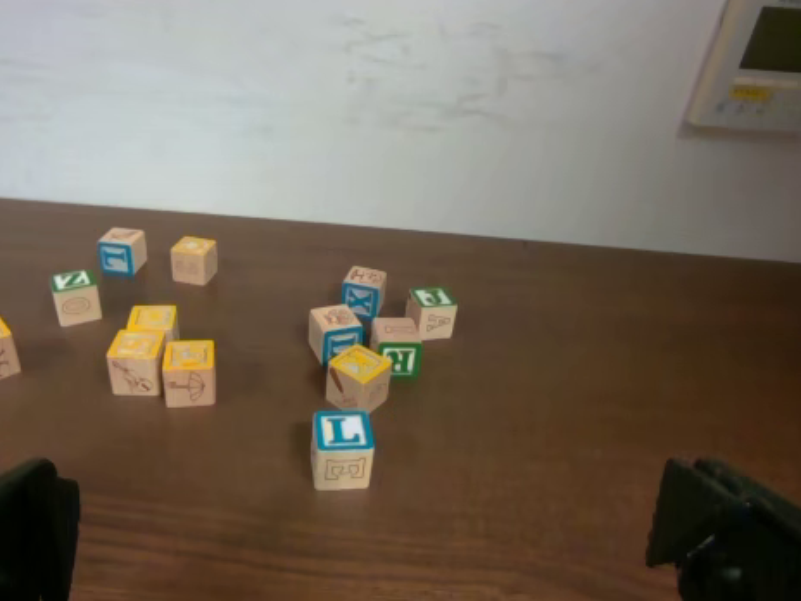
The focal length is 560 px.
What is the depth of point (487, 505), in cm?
30.7
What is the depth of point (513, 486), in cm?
31.9
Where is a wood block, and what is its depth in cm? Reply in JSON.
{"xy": [194, 254], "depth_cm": 48.2}
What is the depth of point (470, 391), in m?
0.39
